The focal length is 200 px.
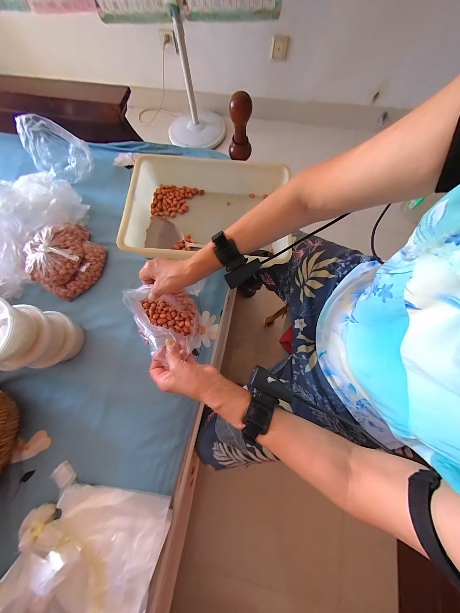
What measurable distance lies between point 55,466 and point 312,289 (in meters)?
0.65

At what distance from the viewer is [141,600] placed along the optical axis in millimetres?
334

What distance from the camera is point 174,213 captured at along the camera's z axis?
0.54m

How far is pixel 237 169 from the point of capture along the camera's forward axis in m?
0.51

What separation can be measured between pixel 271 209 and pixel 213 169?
30.5cm

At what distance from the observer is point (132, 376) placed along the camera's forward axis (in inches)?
17.95

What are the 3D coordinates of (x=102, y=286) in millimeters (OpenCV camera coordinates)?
(-324, -50, 517)

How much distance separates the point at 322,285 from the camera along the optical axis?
0.46 m

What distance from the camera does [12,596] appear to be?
0.33 metres

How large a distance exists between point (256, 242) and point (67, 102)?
68.5cm

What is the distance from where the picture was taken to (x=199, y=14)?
0.97 meters

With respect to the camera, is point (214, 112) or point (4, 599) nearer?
point (4, 599)

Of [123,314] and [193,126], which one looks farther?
[193,126]

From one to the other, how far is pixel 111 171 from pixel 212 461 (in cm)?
80.3

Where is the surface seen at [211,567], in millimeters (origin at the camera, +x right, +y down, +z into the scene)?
(-89, 1286, 1000)

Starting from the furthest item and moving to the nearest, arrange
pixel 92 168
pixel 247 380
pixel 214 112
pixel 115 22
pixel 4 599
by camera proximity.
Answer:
1. pixel 214 112
2. pixel 115 22
3. pixel 247 380
4. pixel 92 168
5. pixel 4 599

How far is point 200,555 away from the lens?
1.04 metres

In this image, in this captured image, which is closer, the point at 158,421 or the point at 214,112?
the point at 158,421

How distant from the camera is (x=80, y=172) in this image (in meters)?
0.57

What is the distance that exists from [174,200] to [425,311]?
1.874 ft

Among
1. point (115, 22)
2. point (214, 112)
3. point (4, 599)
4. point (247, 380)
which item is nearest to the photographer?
point (4, 599)

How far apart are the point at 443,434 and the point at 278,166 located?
0.56 m

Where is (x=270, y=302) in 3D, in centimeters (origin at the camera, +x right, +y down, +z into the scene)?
(19.9, -1.8, 100.0)
